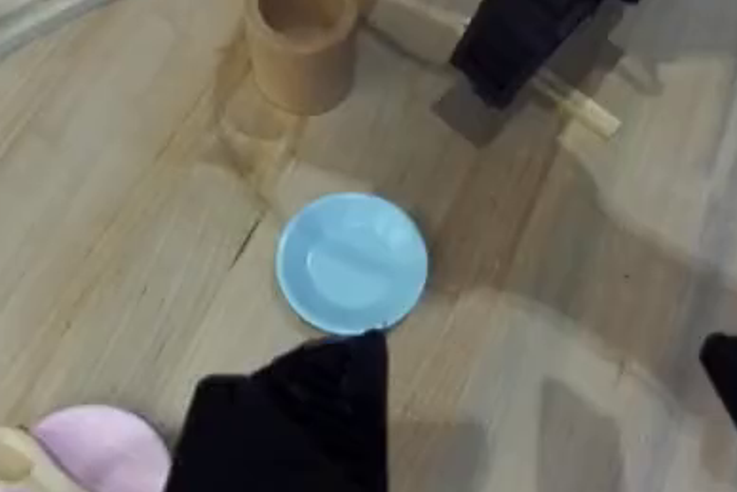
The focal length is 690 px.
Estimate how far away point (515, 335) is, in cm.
37.0
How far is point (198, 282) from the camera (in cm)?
36.1
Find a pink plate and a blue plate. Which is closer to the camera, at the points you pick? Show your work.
Pink plate: at (105, 445), depth ~ 32.3 cm
Blue plate: at (350, 249), depth ~ 37.2 cm
Depths: 32.3 < 37.2
Closer to the camera: pink plate
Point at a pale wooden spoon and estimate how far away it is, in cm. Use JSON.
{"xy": [12, 462], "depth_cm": 30.8}
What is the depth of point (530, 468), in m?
0.350
